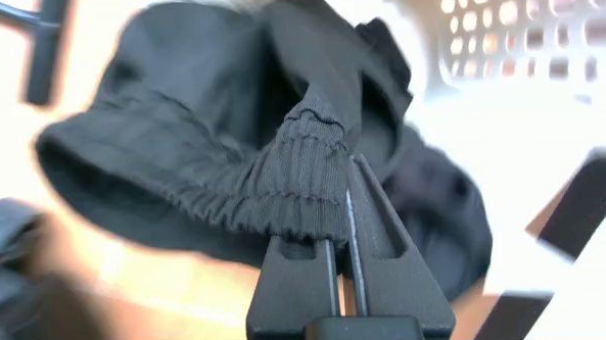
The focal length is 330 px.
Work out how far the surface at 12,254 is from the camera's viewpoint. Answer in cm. 44.8 cm
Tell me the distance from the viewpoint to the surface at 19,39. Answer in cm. 46.4 cm
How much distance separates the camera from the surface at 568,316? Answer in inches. 24.5 in
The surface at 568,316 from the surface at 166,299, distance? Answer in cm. 76.5 cm
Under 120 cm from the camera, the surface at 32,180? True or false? true
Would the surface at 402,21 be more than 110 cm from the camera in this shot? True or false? false
